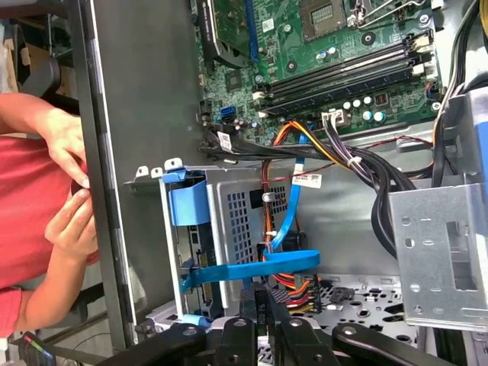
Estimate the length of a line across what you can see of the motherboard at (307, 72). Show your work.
Real size ≈ 25.4 cm
Edge pixels: (199, 72), (438, 72)
Apparent size = 438 − 199 = 239 px
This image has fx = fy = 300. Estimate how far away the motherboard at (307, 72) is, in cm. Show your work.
Depth = focal length × real size ÷ apparent size = 300 × 25.4 ÷ 239 = 31.9 cm
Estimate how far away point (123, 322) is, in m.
0.237
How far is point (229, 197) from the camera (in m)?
0.232
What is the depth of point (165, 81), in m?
0.318
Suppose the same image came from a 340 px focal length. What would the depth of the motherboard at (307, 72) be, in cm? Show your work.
Depth = focal length × real size ÷ apparent size = 340 × 25.4 ÷ 239 = 36.1 cm
